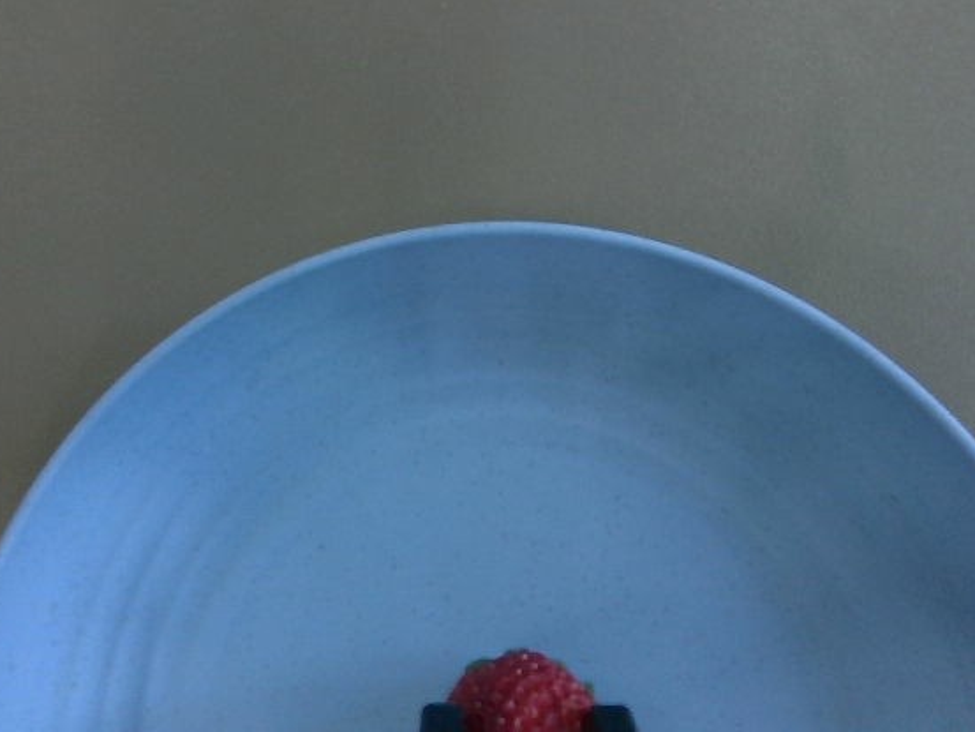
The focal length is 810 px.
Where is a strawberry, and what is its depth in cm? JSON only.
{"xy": [517, 692], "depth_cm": 14.4}
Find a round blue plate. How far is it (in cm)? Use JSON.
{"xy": [439, 448], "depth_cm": 18.8}
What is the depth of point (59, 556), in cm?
17.8
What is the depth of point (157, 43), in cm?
22.4
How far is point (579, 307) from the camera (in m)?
0.18
